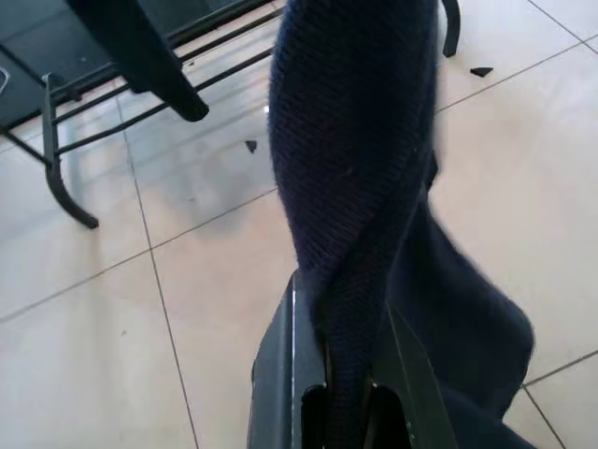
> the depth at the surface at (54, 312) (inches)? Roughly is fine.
Approximately 34 inches.
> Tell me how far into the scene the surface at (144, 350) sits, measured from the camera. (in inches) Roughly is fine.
Approximately 31 inches.
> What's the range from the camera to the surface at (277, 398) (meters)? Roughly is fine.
Approximately 0.06 meters.
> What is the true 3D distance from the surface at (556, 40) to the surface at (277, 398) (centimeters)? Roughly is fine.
Approximately 124 centimeters.
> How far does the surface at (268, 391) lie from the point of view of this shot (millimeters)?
Approximately 63 millimeters.
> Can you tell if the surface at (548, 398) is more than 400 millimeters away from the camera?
Yes.
